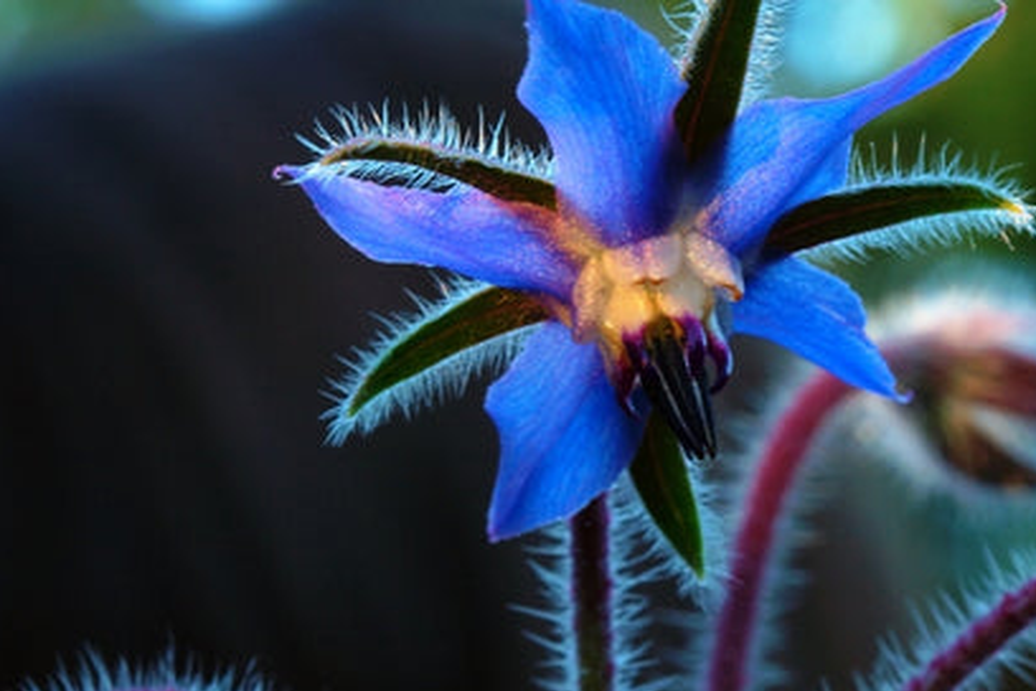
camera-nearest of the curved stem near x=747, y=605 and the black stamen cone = black stamen cone
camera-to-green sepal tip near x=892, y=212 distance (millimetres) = 100
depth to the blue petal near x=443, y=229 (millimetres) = 94
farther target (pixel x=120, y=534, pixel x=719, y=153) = pixel x=120, y=534
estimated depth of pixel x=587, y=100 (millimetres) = 93
